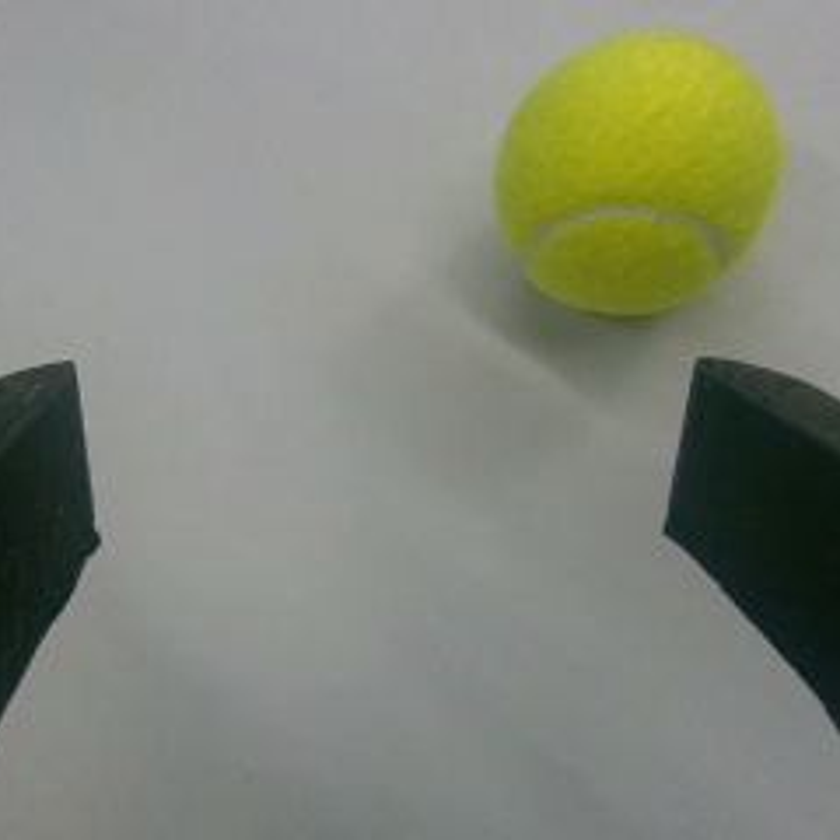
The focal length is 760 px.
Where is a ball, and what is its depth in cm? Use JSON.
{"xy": [642, 169], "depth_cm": 16.1}
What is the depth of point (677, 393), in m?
0.201
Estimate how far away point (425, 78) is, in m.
0.262
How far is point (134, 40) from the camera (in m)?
0.299
